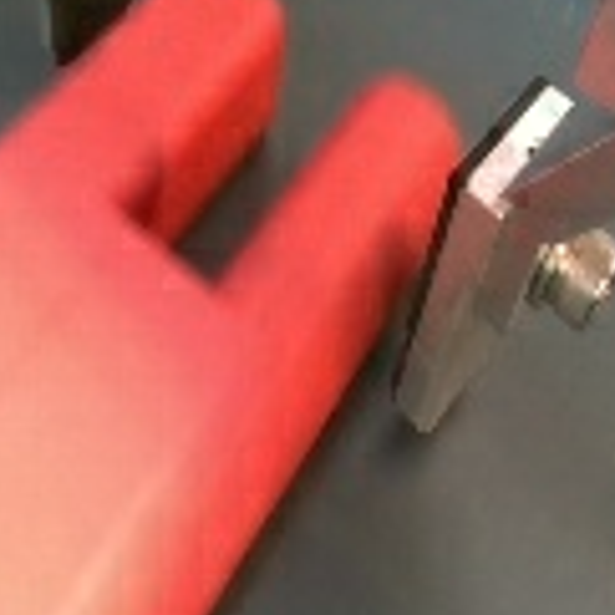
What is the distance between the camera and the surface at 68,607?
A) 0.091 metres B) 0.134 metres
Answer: A) 0.091 metres
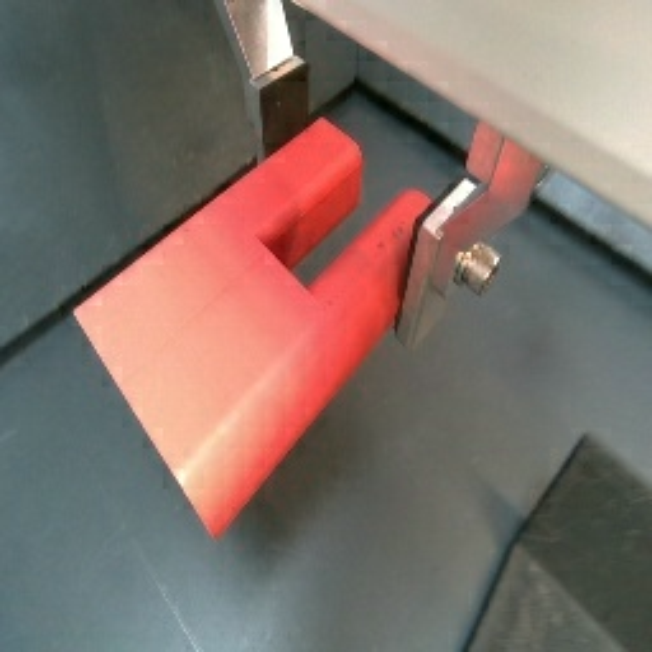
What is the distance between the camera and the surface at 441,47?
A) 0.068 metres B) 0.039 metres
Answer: A) 0.068 metres
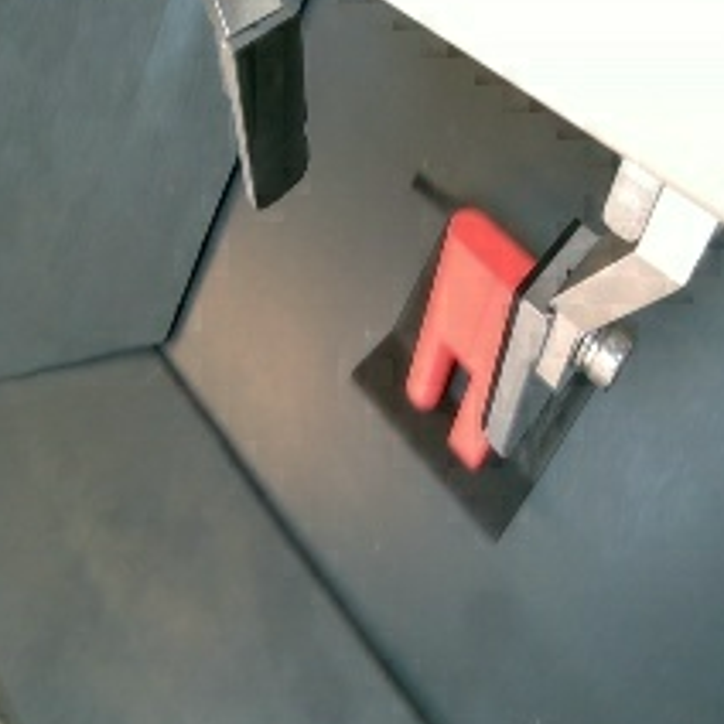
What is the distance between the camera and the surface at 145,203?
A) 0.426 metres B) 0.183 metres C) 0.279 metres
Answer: A) 0.426 metres
